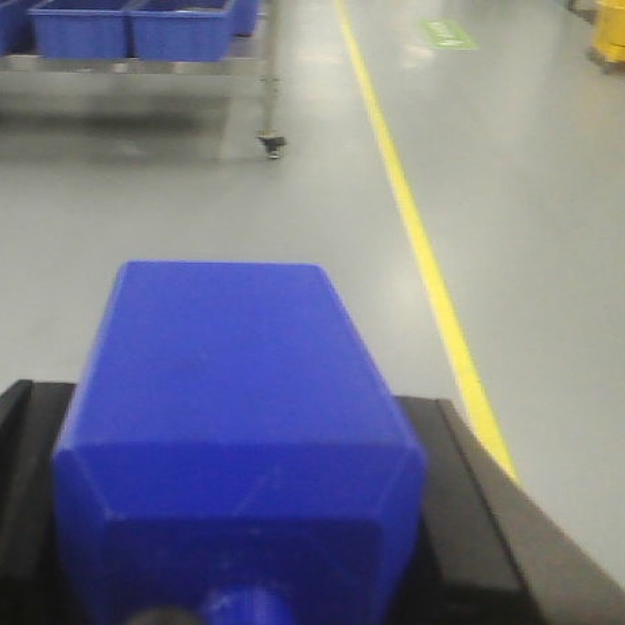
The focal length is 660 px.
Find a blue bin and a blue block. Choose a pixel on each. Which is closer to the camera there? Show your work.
Blue bin: at (73, 27), depth ≈ 236.4 cm
Blue block: at (240, 457), depth ≈ 7.8 cm
Compare the depths: 7.8 < 236.4
Answer: blue block
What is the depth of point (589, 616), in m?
0.066
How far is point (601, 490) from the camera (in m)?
1.295
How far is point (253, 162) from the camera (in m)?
2.566
